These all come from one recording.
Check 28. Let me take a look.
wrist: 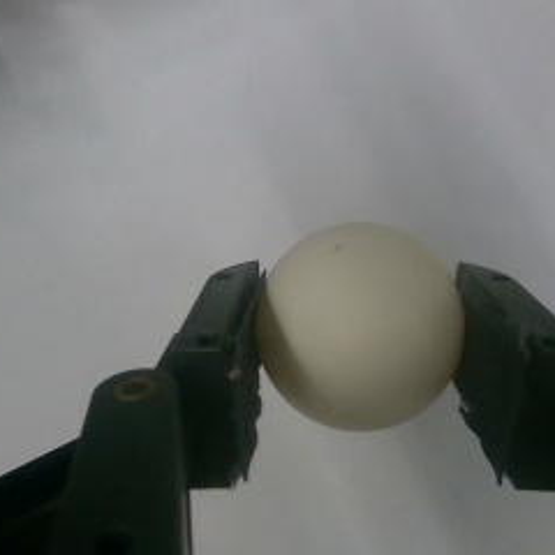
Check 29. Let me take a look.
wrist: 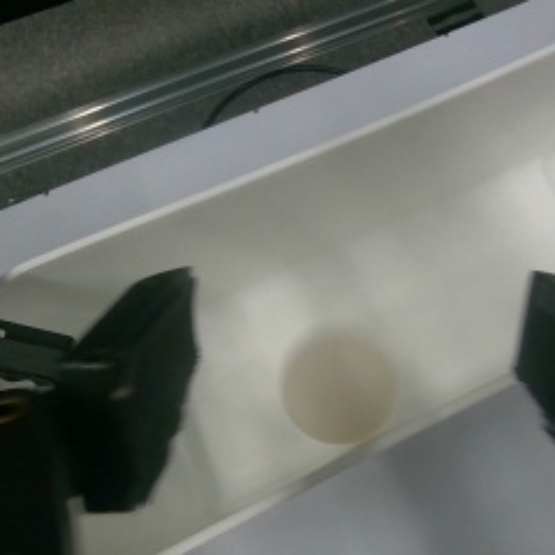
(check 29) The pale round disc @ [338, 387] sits 234 mm from the camera.
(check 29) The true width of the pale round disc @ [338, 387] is 53 mm.
